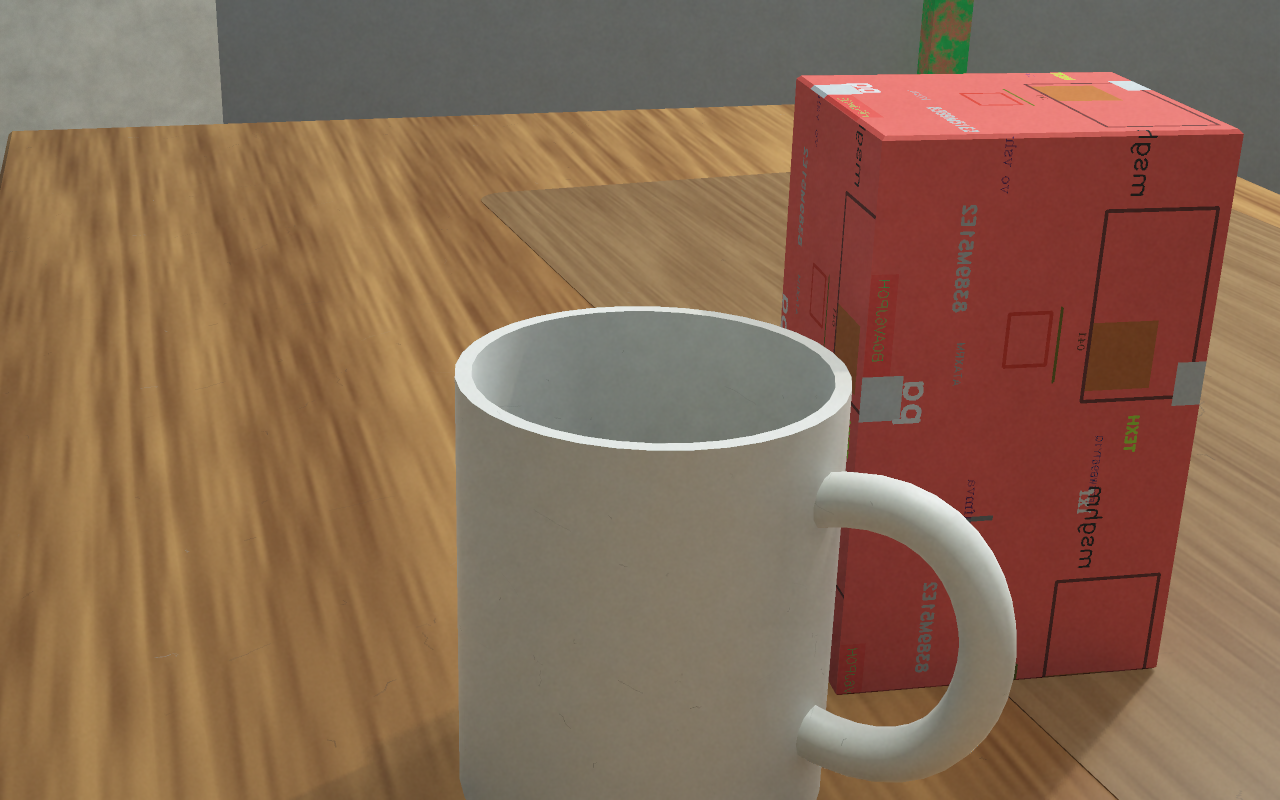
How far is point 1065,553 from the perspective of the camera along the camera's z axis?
1.206 ft

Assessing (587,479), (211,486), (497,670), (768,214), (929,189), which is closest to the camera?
(587,479)

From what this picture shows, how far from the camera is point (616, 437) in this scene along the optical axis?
35.2 centimetres

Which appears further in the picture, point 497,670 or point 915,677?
point 915,677

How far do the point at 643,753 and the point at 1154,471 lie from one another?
13.4cm

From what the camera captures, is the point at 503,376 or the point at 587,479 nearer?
the point at 587,479

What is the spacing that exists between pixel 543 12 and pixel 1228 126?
3.676 meters

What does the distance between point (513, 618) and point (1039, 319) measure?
0.124 meters

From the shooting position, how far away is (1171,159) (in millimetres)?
337

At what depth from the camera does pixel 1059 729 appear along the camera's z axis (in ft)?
1.183

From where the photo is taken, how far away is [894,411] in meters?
0.346

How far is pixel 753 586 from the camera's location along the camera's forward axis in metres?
0.293

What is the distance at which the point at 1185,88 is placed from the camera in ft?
11.809

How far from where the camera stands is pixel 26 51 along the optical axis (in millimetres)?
2243

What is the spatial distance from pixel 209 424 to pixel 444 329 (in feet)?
0.344

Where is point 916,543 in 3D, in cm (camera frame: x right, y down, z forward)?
(4.7, 2.4, 29.0)

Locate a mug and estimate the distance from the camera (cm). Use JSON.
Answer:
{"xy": [683, 566], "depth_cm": 28.7}

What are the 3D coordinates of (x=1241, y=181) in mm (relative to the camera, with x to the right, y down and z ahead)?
(280, -102, 798)
